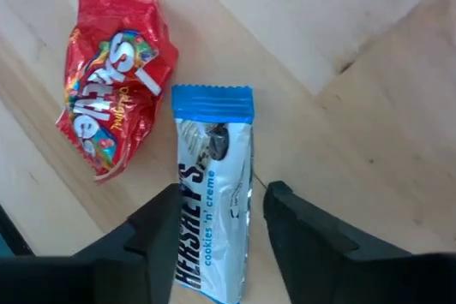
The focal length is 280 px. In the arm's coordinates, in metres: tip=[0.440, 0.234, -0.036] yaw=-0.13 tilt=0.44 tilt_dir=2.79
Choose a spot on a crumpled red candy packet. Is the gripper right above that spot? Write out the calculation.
Crumpled red candy packet: pixel (111, 86)
Spot straight below the gripper: (231, 199)
Offset right in the picture ~ -0.038 m
Offset up in the picture ~ 0.043 m
Picture right, in the arm's axes = (cos(yaw), sin(yaw)) = (cos(-0.13), sin(-0.13)) = (0.992, -0.130)
Picture up, in the arm's axes = (-sin(yaw), cos(yaw)) = (0.130, 0.992)
Move = offset right * picture right + offset up * picture up = -0.038 * (0.992, -0.130) + 0.043 * (0.130, 0.992) = (-0.032, 0.048) m
New position = tip + move = (0.440, 0.234) + (-0.032, 0.048) = (0.408, 0.282) m
Length of the move = sqrt((-0.032)**2 + 0.048**2) = 0.058 m
Lined up (within 0.02 m)? 0.058 >= 0.02, so no
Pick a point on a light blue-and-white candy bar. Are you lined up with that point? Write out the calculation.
Light blue-and-white candy bar: pixel (210, 163)
Spot straight below the gripper: (231, 199)
Offset right in the picture ~ -0.003 m
Offset up in the picture ~ 0.018 m
Picture right, in the arm's axes = (cos(yaw), sin(yaw)) = (cos(-0.13), sin(-0.13)) = (0.992, -0.130)
Picture up, in the arm's axes = (-sin(yaw), cos(yaw)) = (0.130, 0.992)
Move = offset right * picture right + offset up * picture up = -0.003 * (0.992, -0.130) + 0.018 * (0.130, 0.992) = (-0.001, 0.018) m
New position = tip + move = (0.440, 0.234) + (-0.001, 0.018) = (0.439, 0.252) m
Length of the move = sqrt((-0.001)**2 + 0.018**2) = 0.018 m
Lined up (within 0.02 m)? 0.018 < 0.02, so yes
